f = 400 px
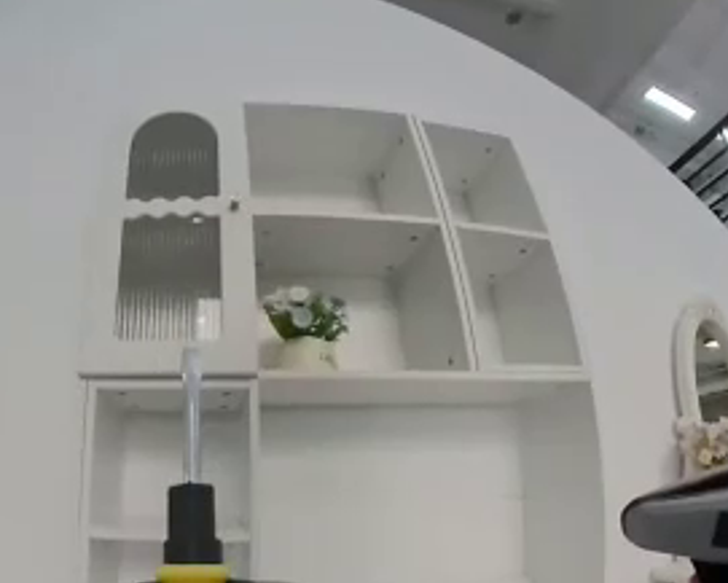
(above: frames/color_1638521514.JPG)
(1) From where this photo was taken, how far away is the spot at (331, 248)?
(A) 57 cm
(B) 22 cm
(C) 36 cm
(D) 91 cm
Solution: (D)
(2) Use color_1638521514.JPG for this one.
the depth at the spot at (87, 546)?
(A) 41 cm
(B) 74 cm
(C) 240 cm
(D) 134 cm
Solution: (A)
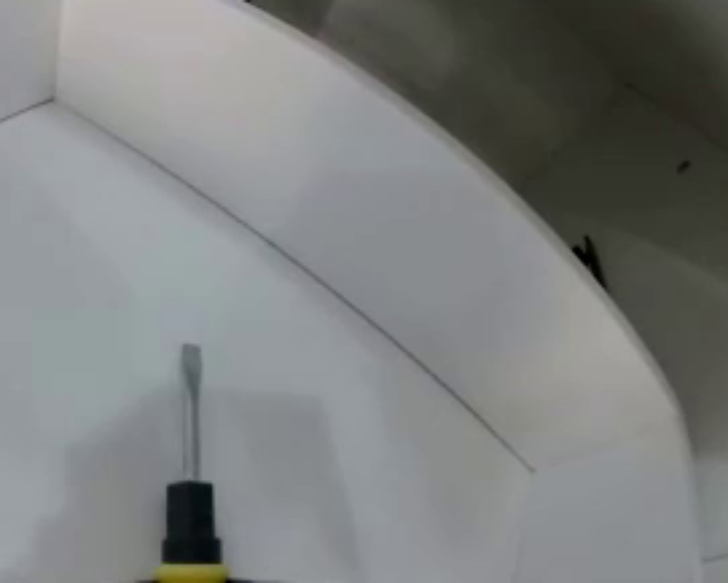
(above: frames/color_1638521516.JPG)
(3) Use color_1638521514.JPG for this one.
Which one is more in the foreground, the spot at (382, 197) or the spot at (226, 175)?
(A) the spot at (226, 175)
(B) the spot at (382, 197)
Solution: (A)
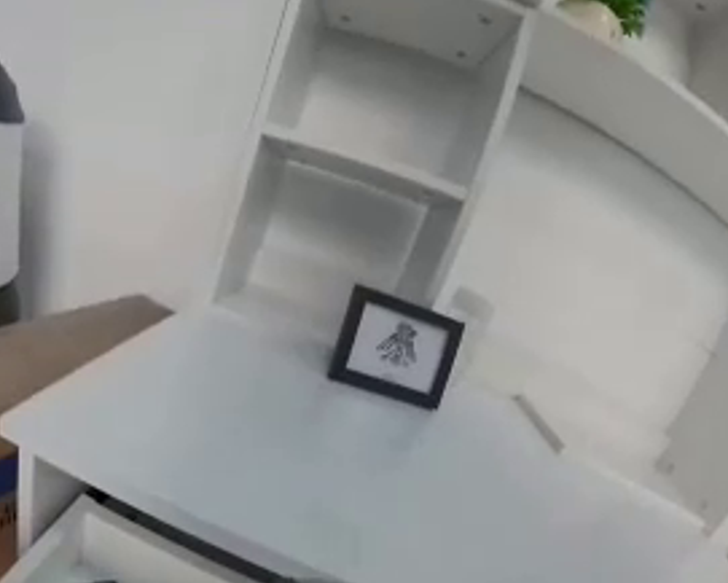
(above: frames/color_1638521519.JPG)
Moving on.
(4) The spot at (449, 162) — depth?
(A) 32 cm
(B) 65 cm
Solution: (B)
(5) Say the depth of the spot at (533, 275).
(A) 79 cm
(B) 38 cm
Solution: (A)
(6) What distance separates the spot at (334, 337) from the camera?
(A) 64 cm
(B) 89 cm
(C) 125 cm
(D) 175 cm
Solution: (A)
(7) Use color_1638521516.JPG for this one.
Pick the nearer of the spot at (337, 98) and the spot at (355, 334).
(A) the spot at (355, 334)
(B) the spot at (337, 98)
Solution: (B)
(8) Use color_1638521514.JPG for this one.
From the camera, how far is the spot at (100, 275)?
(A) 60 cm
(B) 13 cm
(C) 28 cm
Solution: (A)
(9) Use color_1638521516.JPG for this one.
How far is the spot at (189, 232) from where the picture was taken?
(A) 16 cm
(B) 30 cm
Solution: (A)
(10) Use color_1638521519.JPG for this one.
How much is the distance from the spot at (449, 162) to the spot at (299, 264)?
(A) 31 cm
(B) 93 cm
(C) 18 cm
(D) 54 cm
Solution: (A)
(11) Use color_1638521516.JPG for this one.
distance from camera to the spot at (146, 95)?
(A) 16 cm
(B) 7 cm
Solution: (A)
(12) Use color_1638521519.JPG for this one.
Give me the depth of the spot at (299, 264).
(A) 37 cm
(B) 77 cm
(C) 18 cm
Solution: (B)
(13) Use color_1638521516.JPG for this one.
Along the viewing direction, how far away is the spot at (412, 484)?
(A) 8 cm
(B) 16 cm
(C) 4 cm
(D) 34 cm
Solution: (B)
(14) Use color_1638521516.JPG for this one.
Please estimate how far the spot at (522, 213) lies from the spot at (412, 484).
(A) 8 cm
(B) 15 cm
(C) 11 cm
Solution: (C)
